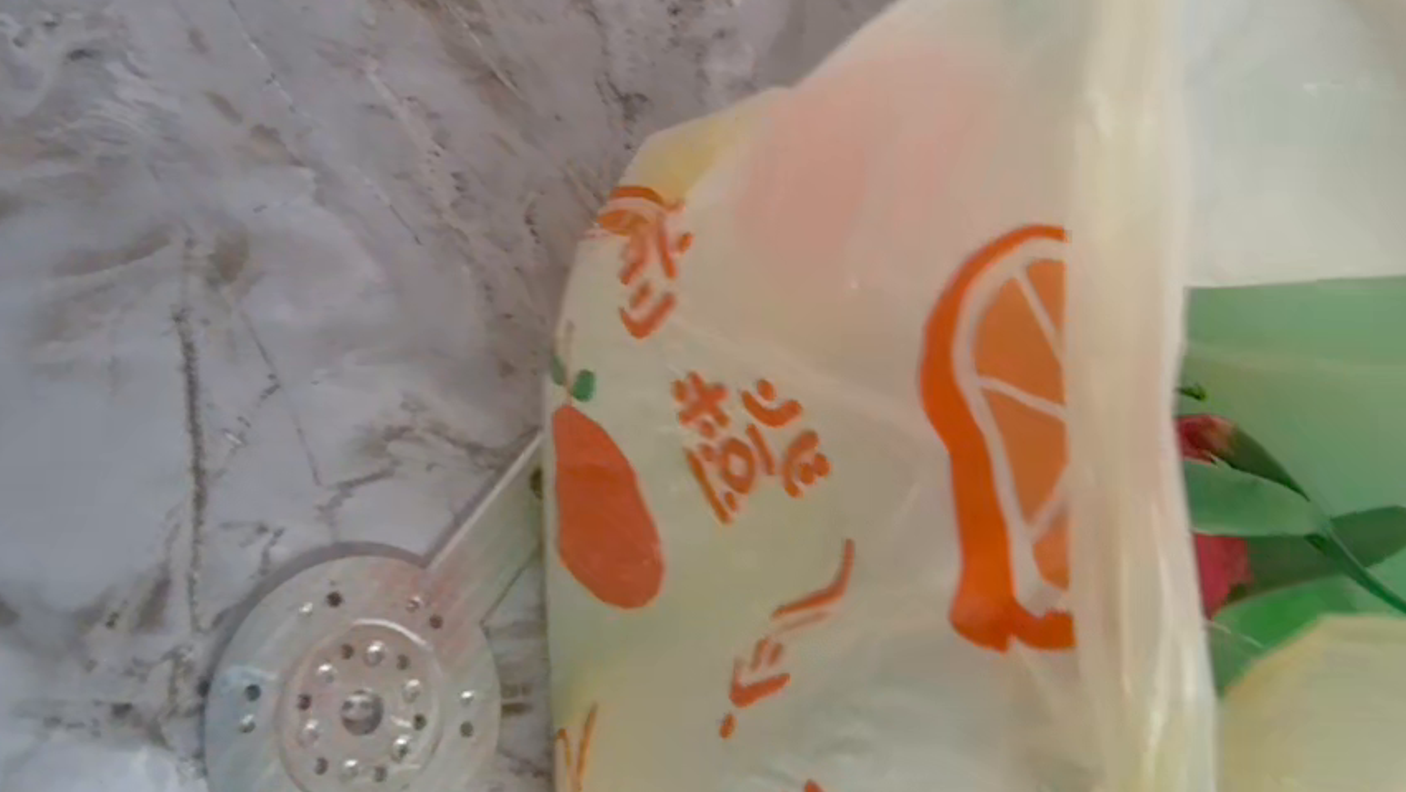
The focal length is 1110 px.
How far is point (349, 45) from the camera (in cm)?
32.0
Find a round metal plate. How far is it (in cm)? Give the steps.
Location: (352, 708)
Edges: (225, 653), (489, 754)
Size in pixels = sqrt((489 - 225)^2 + (754 - 653)^2) = 283 px
True size: about 6.5 cm
Depth = focal length * true size / size in pixels = 1110 * 6.5 / 283 = 25.5 cm
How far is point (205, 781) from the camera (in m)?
0.24
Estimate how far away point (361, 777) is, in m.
0.25
